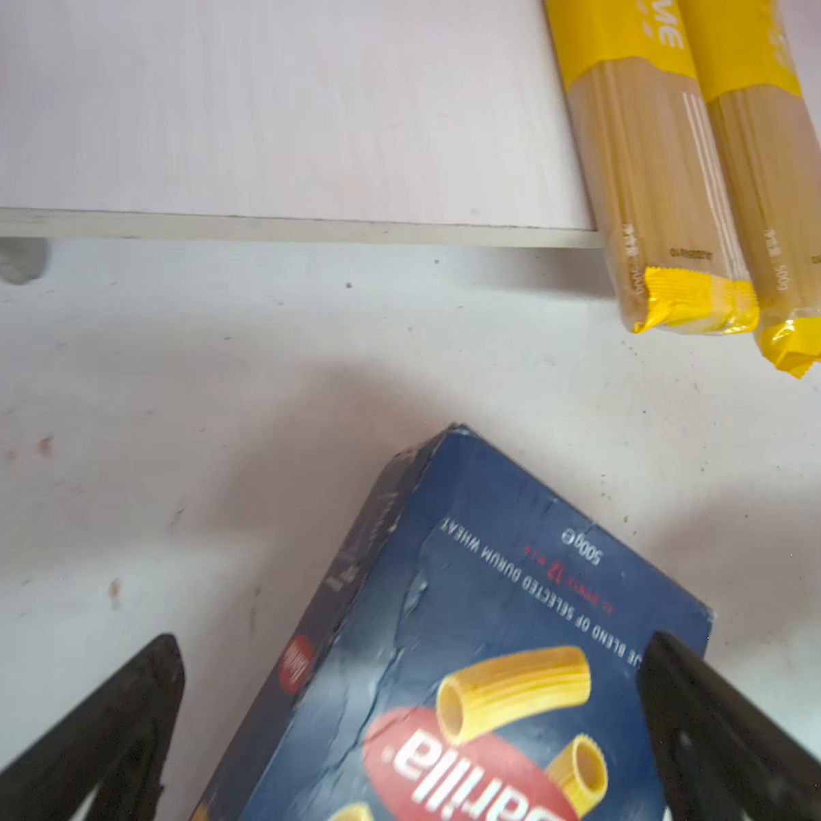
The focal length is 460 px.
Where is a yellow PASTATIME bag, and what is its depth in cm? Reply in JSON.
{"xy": [648, 155], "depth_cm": 22.0}
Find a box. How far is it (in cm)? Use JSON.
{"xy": [447, 699], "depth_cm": 15.3}
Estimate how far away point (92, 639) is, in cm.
18.3
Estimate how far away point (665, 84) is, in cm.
23.2
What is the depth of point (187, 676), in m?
0.19
